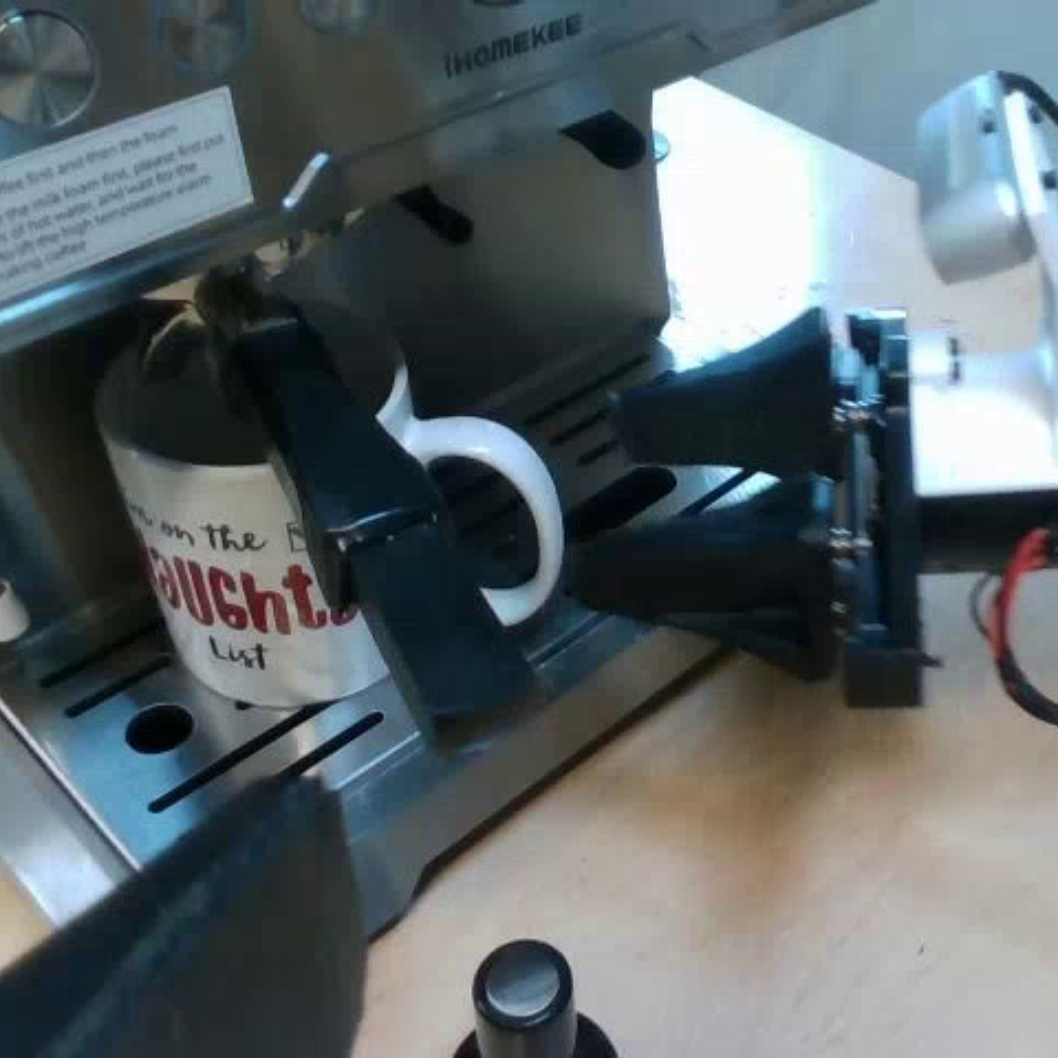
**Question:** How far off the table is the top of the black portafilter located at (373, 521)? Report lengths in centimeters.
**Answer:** Its top is 20.1 centimeters up.

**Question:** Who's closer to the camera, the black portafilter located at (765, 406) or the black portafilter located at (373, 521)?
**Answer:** The black portafilter located at (373, 521) is in front.

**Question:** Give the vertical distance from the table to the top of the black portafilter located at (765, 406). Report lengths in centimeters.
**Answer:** Its top is 16.4 centimeters up.

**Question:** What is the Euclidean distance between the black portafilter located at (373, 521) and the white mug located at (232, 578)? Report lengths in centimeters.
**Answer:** About 12.1 centimeters, straight-line.

